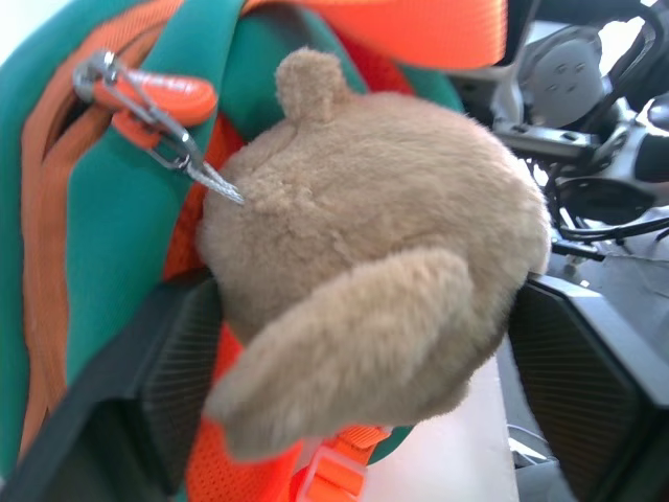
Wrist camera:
How far into the scene is pixel (485,210), counting from the camera?
Answer: 83mm
How far away from the viewer does pixel (330,156) sit?
Answer: 88mm
Has pixel (217,26) got more than 45mm of space between it and the camera?
Answer: yes
Depth of pixel (15,180) from the viewer?
Answer: 91mm
